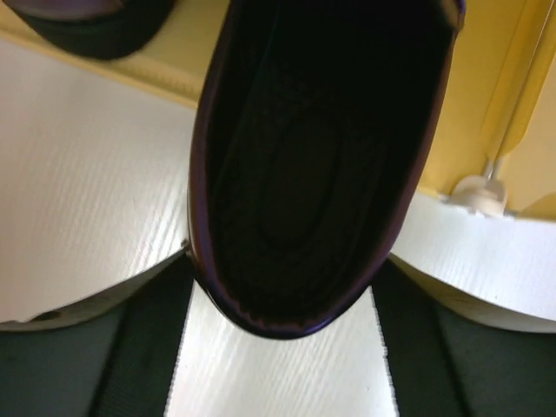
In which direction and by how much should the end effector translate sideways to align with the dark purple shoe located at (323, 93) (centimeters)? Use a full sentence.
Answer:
The side offset from the fingertips to the dark purple shoe located at (323, 93) works out to 2.4 cm to the right.
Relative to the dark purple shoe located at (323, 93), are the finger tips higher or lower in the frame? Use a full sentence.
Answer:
The finger tips are lower in the frame.
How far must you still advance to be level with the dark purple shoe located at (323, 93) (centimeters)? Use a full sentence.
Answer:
The forward offset of the dark purple shoe located at (323, 93) from the gripper's fingertips along the tool axis is 8.3 cm.
